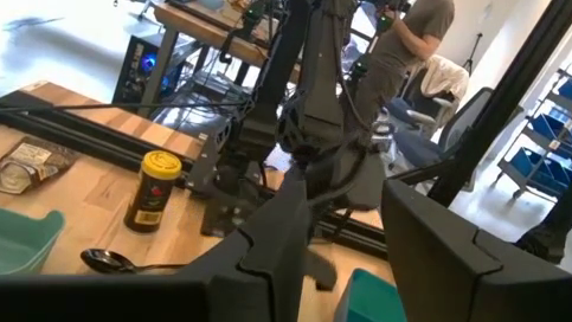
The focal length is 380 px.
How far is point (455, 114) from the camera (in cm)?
310.3
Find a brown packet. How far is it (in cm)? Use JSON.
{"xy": [37, 159], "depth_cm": 54.7}
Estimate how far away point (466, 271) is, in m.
0.06
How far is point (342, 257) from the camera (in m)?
0.68
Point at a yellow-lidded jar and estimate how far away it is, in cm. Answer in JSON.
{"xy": [159, 174], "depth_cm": 49.4}
